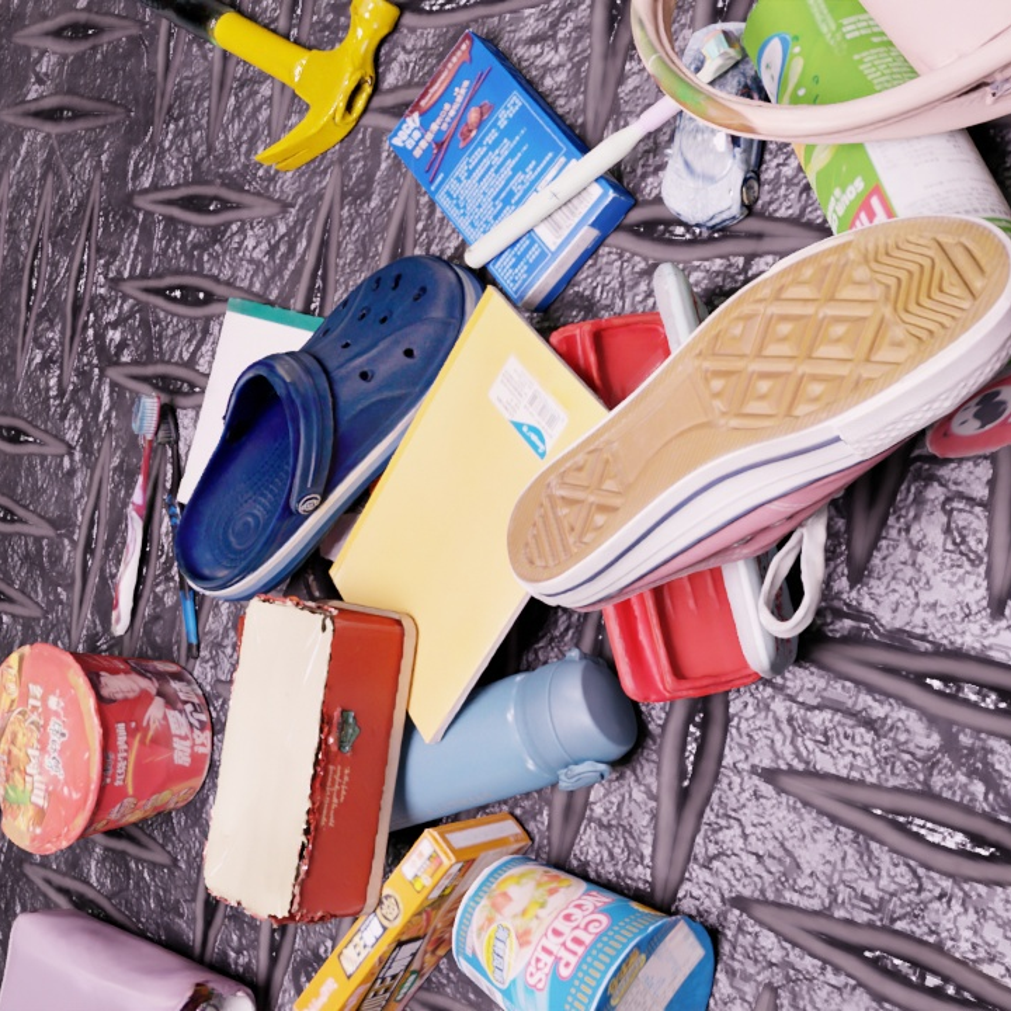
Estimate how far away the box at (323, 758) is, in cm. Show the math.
Edges: (331, 601), (285, 922)
Physical size across the view ≈ 17.6 cm
Size in the image = √((331 − 285)² + (922 − 601)²) = 324 px
Focal length ≈ 1290 px
Distance = focal length × physical size ÷ size in the image = 1290 × 17.6 ÷ 324 = 70.1 cm
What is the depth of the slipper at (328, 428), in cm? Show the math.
Edges: (412, 256), (212, 597)
Physical size across the view ≈ 23.3 cm
Size in the image = √((412 − 212)² + (597 − 256)²) = 395 px
Distance = focal length × physical size ÷ size in the image = 1290 × 23.3 ÷ 395 = 76.1 cm
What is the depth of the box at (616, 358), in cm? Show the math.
Edges: (599, 318), (723, 693)
Physical size across the view ≈ 19.1 cm
Size in the image = √((723 − 599)² + (693 − 318)²) = 395 px
Distance = focal length × physical size ÷ size in the image = 1290 × 19.1 ÷ 395 = 62.4 cm
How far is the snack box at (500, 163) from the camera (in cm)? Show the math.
Edges: (424, 87), (584, 263)
Physical size across the view ≈ 13.8 cm
Size in the image = √((584 − 424)² + (263 − 87)²) = 238 px
Distance = focal length × physical size ÷ size in the image = 1290 × 13.8 ÷ 238 = 74.8 cm
